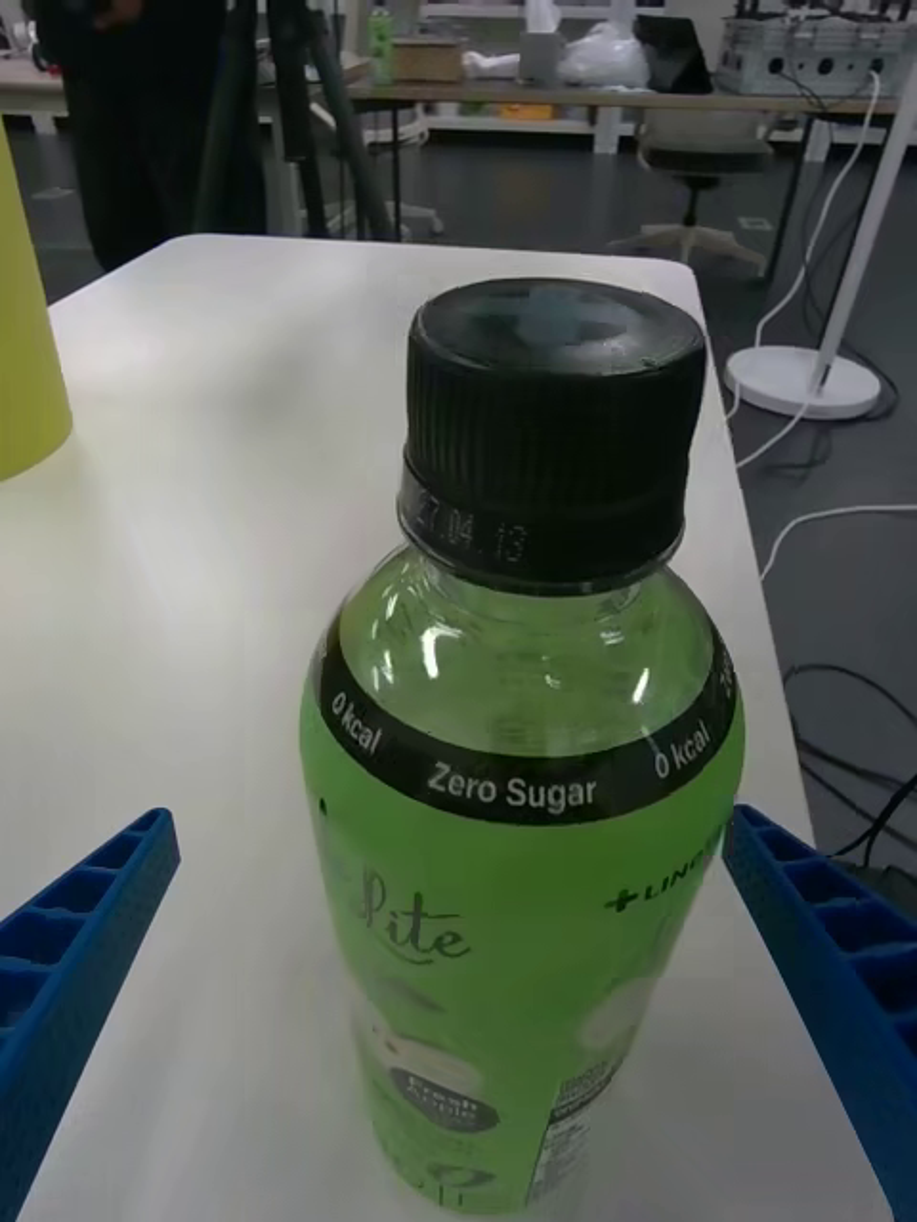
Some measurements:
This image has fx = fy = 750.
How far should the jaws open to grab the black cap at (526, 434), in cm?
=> 2.8
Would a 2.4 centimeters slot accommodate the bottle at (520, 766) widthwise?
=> no
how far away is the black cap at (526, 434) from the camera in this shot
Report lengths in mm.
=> 68
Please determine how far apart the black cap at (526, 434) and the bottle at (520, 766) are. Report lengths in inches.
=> 1.4
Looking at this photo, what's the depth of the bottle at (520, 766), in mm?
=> 82
